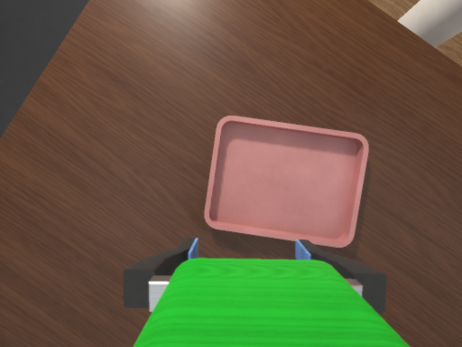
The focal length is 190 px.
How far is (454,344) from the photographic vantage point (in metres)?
0.185

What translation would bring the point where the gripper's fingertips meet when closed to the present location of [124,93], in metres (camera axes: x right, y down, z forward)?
(-0.112, -0.129, 0.044)

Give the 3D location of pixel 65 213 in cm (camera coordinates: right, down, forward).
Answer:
(-16.1, 3.9, 18.9)

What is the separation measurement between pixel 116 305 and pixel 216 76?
24.2 cm

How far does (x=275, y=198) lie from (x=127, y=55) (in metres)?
0.194

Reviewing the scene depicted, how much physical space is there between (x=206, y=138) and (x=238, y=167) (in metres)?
0.042

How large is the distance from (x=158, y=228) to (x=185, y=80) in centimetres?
14.3

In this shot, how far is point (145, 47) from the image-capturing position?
182mm

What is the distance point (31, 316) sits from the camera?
0.633 feet

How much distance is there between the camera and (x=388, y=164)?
181 millimetres

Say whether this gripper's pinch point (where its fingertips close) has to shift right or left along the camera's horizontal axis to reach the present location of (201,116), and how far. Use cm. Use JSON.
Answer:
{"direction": "left", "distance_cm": 3.9}

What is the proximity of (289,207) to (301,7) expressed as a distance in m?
0.185

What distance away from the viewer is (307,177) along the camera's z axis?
18.0cm

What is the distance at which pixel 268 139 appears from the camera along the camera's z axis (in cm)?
18.0

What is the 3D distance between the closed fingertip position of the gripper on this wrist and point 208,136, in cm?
10.4

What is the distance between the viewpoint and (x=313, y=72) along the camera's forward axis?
0.591ft

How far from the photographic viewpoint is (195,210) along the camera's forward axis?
186 millimetres

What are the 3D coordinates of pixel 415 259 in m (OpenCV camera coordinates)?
(0.175, 0.081, 0.184)

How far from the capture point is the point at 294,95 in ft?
0.595

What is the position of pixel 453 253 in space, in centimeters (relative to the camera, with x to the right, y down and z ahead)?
(21.0, 7.5, 18.3)

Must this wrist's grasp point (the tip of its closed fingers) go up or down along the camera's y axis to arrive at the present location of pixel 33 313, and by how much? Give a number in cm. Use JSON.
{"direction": "down", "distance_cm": 8.5}

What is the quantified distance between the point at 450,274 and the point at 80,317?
1.181 feet
